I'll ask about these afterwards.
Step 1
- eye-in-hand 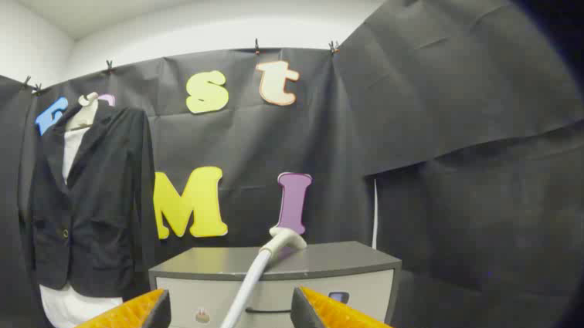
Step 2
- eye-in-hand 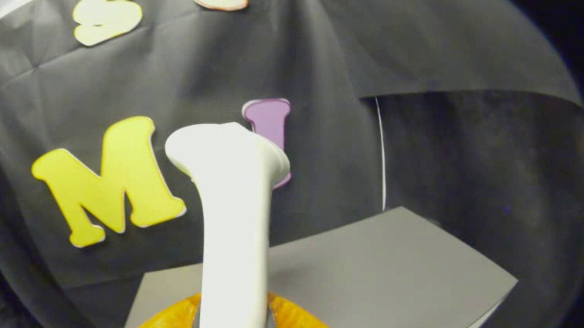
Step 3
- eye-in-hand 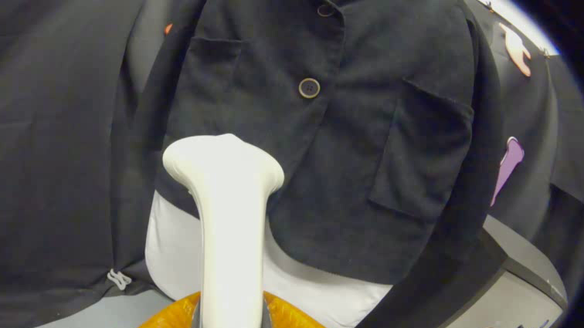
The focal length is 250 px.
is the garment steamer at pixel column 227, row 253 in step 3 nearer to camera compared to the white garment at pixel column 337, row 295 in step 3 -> Yes.
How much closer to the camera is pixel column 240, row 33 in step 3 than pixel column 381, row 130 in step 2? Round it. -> 0.43 m.
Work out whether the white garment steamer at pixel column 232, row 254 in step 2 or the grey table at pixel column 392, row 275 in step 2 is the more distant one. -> The grey table.
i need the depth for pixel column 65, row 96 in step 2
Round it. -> ~0.42 m.
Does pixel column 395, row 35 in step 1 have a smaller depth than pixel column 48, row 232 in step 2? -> No.
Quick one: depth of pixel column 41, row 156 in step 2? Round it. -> ~0.41 m.
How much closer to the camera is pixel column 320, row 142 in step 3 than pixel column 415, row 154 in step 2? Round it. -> 0.36 m.
